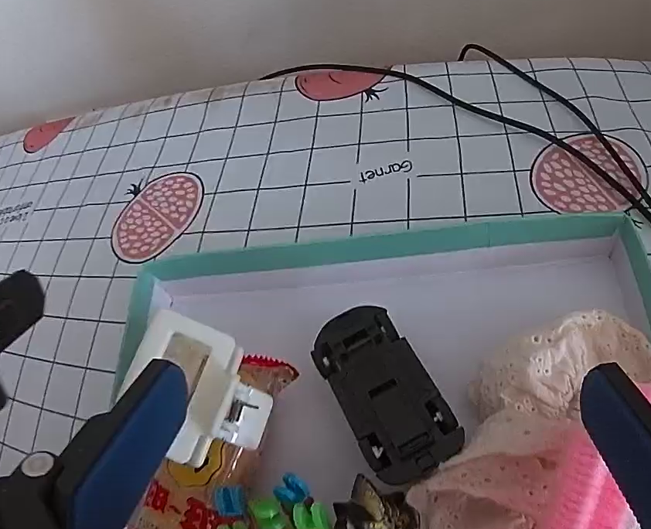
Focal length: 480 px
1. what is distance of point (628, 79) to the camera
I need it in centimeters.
~25.4 cm
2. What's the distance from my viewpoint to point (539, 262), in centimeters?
~20.2 cm
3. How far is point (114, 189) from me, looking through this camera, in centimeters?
~31.5 cm
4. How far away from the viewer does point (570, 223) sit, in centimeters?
~18.5 cm
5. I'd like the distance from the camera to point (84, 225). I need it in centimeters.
~30.3 cm
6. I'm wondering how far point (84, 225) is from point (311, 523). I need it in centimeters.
~25.5 cm
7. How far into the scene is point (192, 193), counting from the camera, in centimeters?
~29.0 cm
